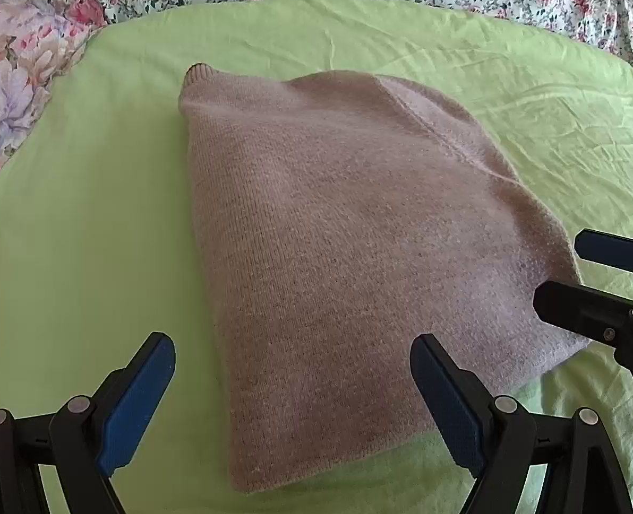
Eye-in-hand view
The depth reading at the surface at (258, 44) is 0.360 meters.
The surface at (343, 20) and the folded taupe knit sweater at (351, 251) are 0.410 meters apart.
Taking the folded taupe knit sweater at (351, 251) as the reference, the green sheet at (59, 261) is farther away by 0.045 meters.
